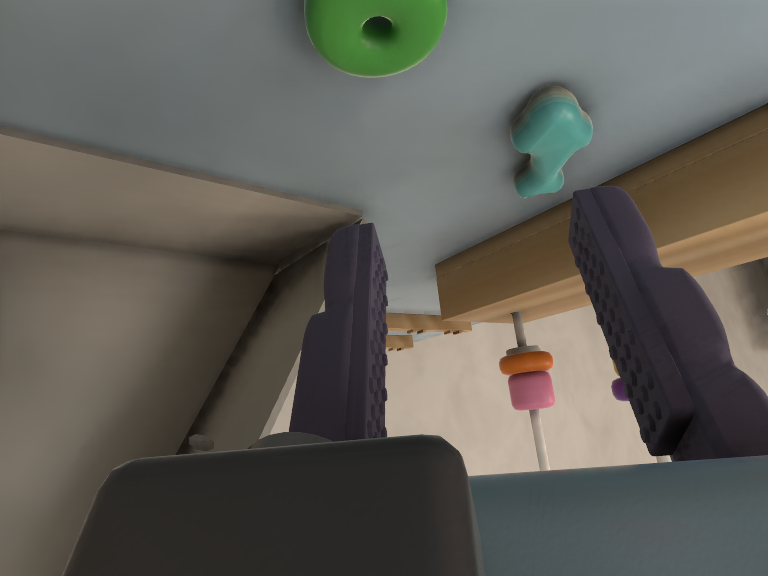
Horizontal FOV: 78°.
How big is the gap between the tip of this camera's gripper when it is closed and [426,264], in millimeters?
212

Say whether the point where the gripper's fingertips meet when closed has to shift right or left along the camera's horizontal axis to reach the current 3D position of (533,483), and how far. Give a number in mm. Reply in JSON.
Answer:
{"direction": "right", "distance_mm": 17}

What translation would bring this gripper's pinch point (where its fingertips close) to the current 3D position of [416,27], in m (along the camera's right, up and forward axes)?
(0.008, 0.051, -0.007)

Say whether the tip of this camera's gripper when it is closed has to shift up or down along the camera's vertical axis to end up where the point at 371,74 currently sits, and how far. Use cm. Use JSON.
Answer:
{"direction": "up", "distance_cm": 4.6}

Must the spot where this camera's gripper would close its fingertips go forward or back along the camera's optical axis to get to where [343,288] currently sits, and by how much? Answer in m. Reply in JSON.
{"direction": "back", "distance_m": 0.019}

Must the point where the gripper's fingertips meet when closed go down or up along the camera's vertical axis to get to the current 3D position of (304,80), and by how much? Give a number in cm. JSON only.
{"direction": "up", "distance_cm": 5.2}

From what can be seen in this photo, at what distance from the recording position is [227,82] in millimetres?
140

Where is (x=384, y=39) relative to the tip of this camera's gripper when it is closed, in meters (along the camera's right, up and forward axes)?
(0.000, 0.050, -0.002)

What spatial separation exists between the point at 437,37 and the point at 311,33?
0.031m

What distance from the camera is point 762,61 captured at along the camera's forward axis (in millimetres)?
154

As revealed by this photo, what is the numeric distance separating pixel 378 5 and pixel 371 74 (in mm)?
22

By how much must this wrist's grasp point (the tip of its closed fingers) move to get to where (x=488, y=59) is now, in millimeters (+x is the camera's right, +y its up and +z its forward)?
(31, 57, 23)

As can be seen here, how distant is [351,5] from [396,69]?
0.077ft

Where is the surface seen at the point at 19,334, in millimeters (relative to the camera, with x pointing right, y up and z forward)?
(-157, -20, 204)

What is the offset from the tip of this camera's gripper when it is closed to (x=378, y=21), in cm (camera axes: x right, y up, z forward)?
(-0.1, 5.6, 0.0)

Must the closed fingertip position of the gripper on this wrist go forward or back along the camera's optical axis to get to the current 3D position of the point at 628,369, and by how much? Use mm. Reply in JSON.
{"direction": "back", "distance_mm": 34}

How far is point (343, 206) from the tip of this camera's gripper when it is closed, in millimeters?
114

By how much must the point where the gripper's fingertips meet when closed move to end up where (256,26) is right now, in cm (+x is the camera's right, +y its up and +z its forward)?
(-3.2, 5.6, 0.3)

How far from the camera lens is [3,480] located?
188 mm

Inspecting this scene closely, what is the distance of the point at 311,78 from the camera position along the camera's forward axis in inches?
5.58
